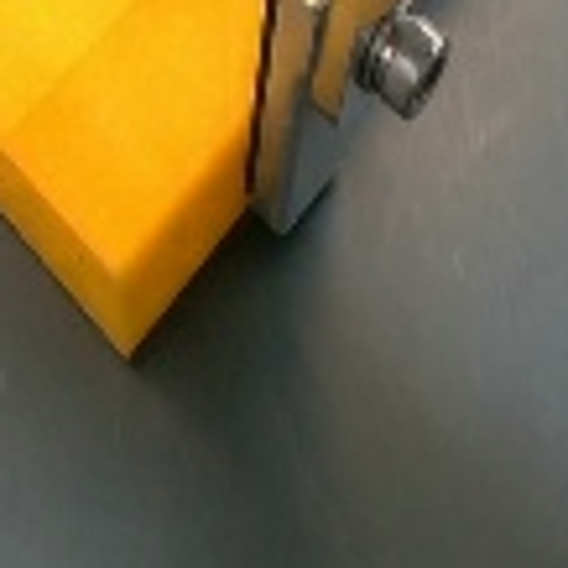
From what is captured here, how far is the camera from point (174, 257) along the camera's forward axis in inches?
4.68

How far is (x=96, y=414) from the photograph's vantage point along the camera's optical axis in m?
0.13

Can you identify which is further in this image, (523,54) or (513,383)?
(523,54)

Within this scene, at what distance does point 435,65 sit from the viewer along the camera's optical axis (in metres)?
0.11

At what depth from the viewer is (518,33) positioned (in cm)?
16.5

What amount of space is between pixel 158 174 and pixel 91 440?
0.112 ft

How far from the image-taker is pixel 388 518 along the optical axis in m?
0.13

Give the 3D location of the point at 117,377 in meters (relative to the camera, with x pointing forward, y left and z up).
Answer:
(0.130, 0.027, -0.011)

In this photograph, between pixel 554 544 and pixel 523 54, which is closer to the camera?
pixel 554 544

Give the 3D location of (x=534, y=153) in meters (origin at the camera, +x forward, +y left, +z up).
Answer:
(0.154, -0.044, 0.018)

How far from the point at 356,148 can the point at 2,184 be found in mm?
64

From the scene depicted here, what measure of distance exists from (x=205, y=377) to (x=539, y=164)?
2.64 inches

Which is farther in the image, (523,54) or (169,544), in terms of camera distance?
(523,54)

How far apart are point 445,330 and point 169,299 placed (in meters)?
0.05

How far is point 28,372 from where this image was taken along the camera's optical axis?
5.06 inches

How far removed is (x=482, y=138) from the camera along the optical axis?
154 millimetres

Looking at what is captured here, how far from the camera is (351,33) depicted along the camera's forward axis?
0.11m

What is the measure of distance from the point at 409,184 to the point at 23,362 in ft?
0.23

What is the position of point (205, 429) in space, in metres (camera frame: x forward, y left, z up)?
(0.128, 0.012, -0.017)

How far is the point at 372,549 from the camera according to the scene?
12.5 centimetres
